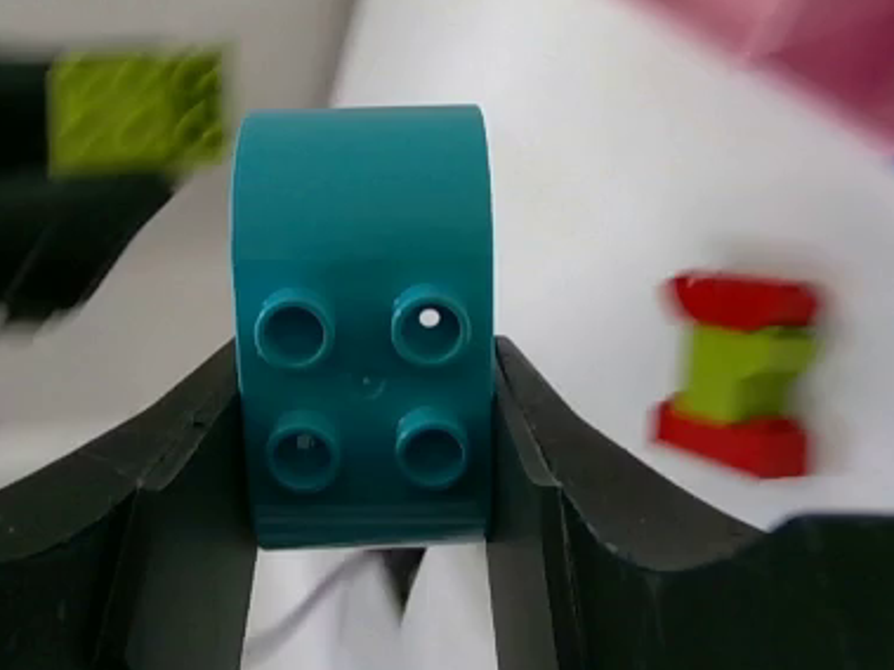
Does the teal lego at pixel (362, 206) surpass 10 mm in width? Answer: yes
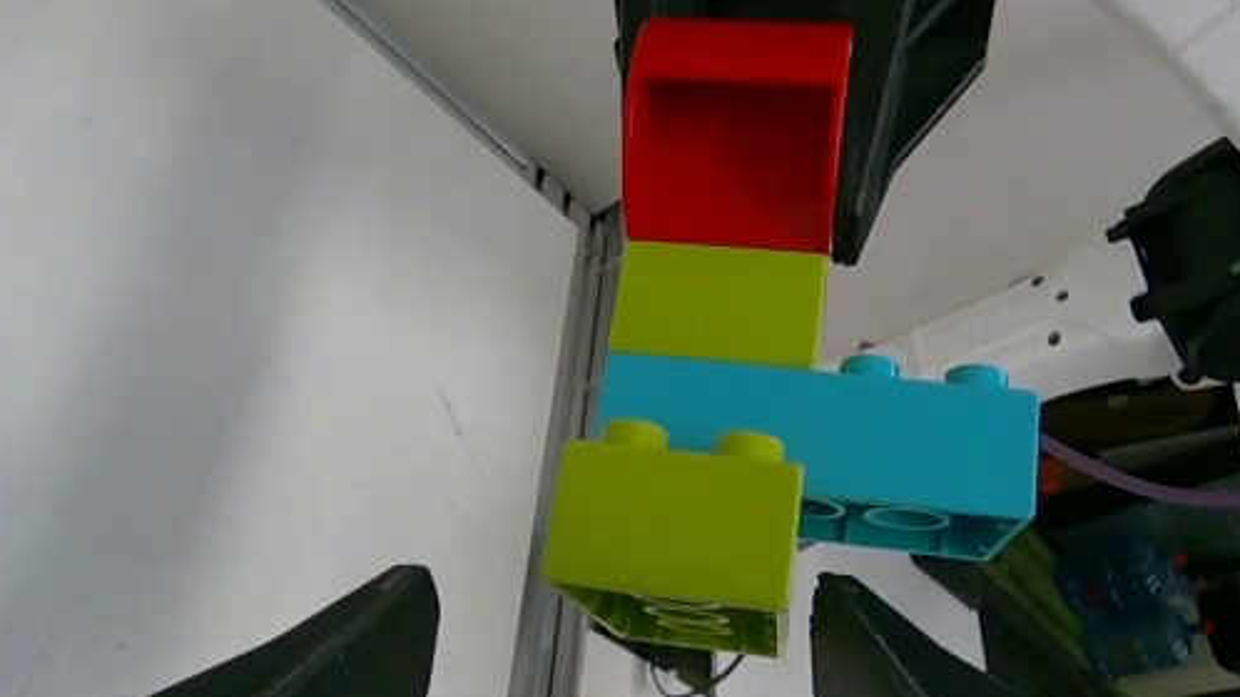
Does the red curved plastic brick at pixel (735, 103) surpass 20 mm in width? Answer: yes
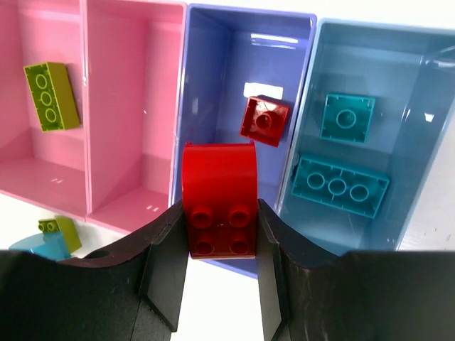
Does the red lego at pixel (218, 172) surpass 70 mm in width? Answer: no
